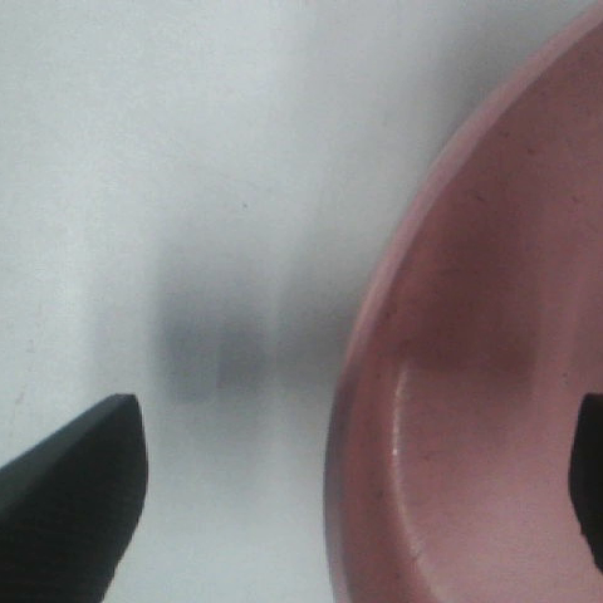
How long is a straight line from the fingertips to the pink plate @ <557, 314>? 5.3 cm
